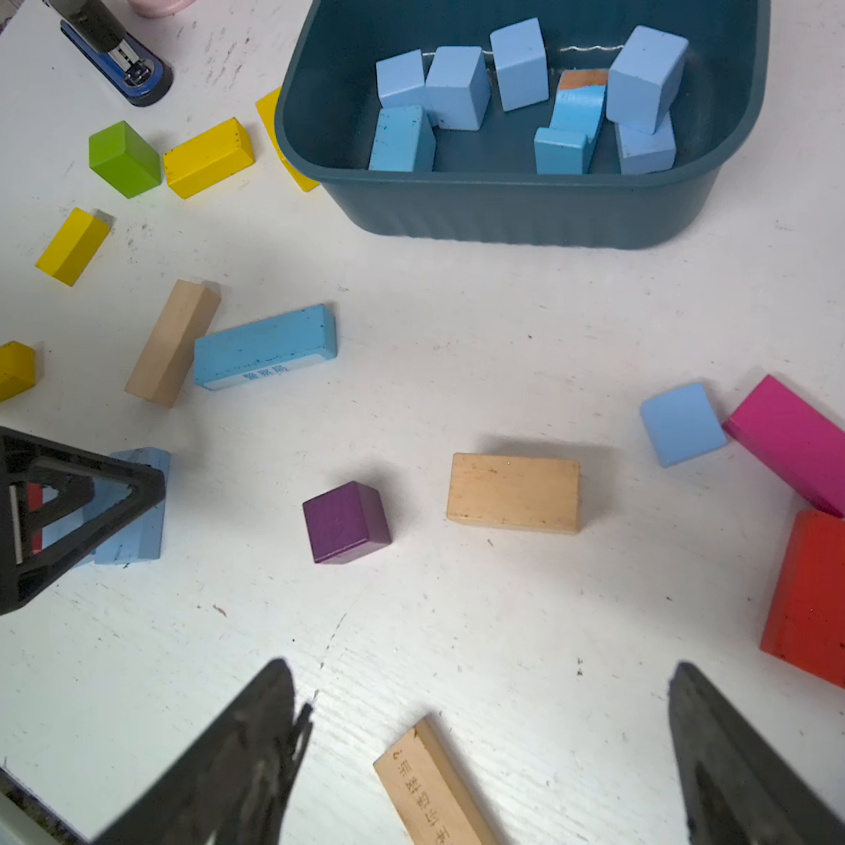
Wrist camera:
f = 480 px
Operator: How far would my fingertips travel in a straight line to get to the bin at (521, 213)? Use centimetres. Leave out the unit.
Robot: 21.2
